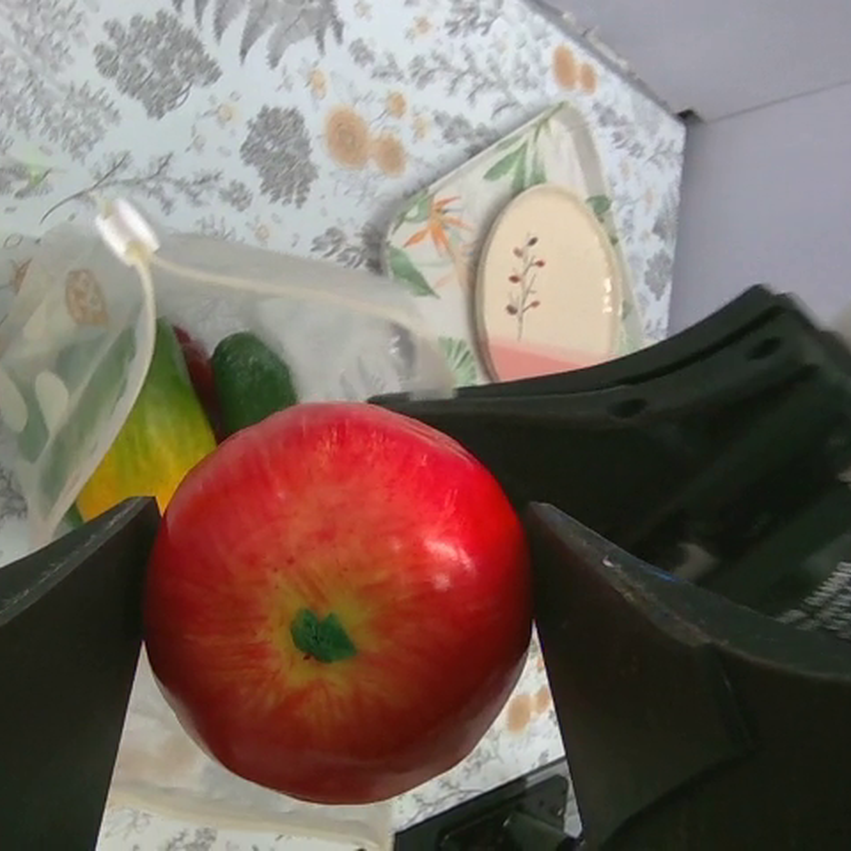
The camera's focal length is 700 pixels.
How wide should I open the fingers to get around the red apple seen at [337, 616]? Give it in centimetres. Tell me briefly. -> 6.8cm, roughly.
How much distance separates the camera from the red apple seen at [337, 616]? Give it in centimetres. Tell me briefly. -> Looks like 11.0cm.
